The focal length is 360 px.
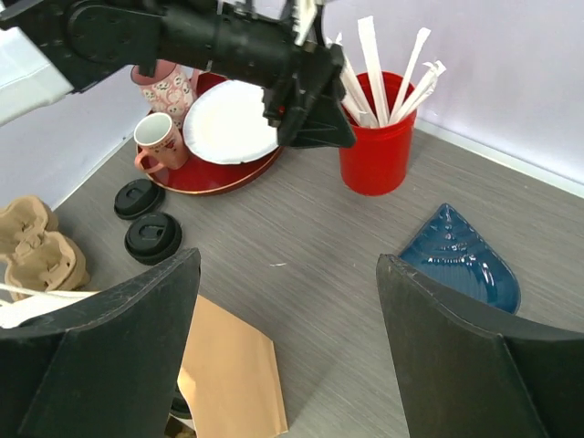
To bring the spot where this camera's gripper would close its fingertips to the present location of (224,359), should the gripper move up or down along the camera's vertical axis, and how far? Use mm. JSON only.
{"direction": "down", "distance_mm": 97}

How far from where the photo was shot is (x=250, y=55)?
0.281m

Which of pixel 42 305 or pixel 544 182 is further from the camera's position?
pixel 544 182

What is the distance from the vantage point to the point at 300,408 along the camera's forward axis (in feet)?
1.453

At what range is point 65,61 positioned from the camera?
22.6cm

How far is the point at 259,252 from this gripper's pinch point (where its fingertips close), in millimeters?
409

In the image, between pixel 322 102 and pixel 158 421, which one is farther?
pixel 322 102

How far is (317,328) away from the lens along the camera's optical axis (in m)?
0.485

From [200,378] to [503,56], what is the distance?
52.0 cm

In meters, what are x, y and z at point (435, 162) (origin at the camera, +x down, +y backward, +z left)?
(-0.090, -0.575, -0.230)

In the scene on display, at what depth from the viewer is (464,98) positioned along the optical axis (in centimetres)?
55.6

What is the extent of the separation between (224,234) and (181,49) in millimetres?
350

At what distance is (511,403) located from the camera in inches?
2.45

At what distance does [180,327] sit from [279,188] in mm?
486

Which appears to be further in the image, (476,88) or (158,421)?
(476,88)

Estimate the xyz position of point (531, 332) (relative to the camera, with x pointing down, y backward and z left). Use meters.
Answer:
(0.022, -0.067, -0.045)

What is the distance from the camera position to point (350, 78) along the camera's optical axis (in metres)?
0.463

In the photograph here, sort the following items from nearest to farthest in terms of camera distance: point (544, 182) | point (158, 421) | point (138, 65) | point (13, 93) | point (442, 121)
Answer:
point (158, 421) → point (13, 93) → point (138, 65) → point (544, 182) → point (442, 121)

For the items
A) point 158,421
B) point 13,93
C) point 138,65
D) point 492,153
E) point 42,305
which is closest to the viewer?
point 158,421

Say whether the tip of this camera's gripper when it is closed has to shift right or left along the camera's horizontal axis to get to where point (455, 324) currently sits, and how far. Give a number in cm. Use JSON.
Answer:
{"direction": "right", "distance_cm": 3.9}

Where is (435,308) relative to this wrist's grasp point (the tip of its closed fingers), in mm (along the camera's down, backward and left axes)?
(5, 60, -38)

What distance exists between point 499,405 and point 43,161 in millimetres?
823

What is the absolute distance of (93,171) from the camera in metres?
0.711

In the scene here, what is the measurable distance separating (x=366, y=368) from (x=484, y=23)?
464mm

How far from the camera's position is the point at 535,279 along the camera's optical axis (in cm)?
46.6

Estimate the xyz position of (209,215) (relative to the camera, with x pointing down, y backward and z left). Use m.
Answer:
(-0.005, -0.602, 0.141)

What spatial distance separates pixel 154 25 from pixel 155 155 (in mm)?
389
